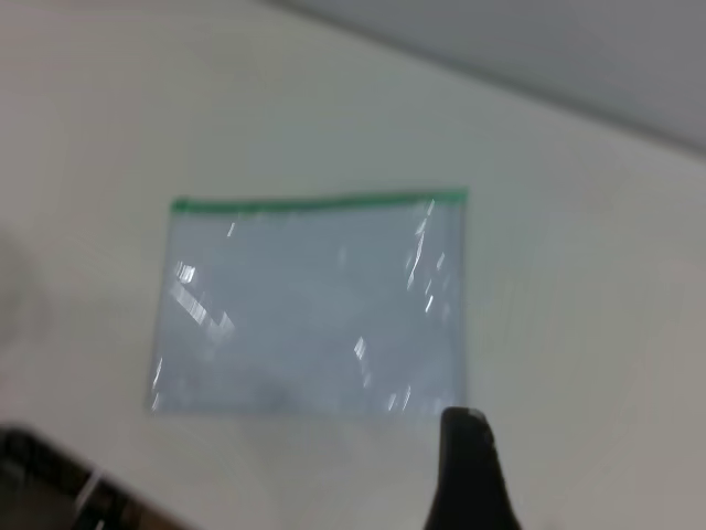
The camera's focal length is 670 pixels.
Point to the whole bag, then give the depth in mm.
x=314, y=309, 688 mm
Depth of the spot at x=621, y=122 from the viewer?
722 mm
